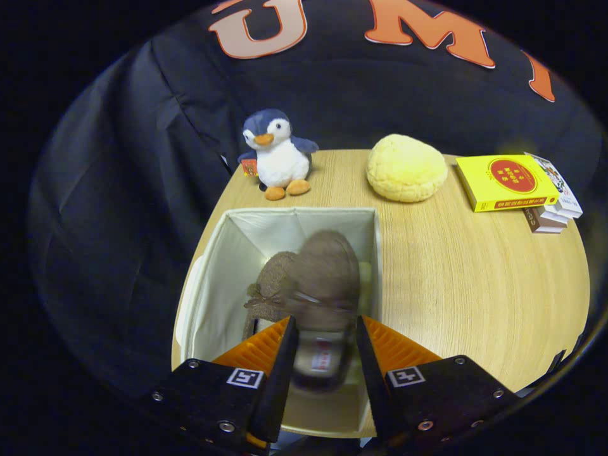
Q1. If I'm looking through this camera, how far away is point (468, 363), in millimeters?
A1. 48 millimeters

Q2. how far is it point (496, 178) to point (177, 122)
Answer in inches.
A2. 42.7 inches

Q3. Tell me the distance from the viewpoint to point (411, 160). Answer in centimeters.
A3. 33.2 centimeters

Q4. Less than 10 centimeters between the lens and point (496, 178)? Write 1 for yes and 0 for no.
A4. 0

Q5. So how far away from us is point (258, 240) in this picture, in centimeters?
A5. 31.5 centimeters

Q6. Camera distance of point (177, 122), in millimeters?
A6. 620 millimeters

